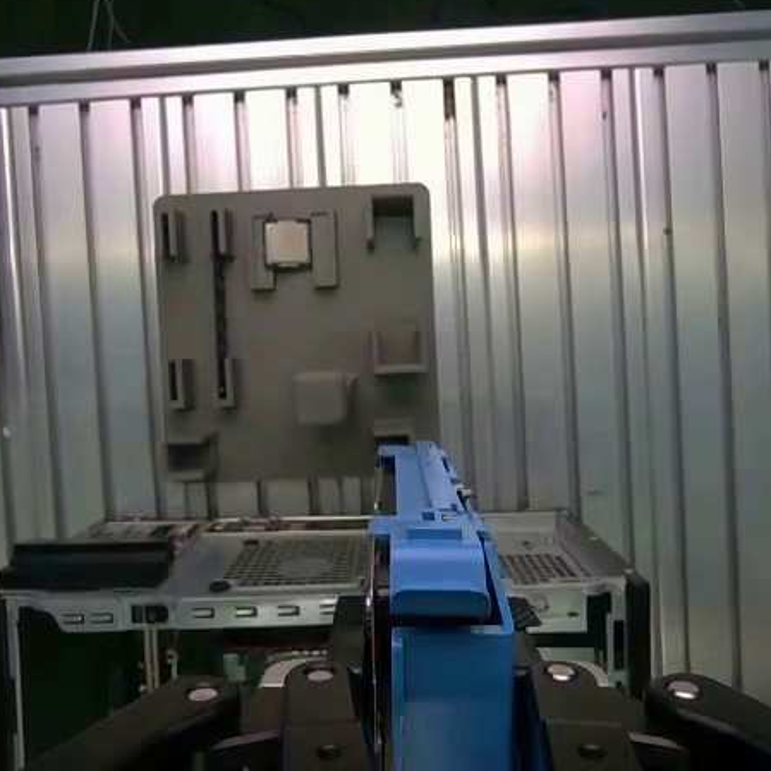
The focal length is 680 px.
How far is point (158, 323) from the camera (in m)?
0.516
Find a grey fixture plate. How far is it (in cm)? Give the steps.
Location: (294, 333)
Edges: (291, 190), (303, 485)
Span in pixels = sqrt((303 - 291)**2 + (485 - 190)**2) = 295 px
Physical span ~ 22.3 cm
Depth = focal length * physical span / span in pixels = 680 * 22.3 / 295 = 51.4 cm
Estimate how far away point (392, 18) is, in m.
1.331
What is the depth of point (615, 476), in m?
0.524
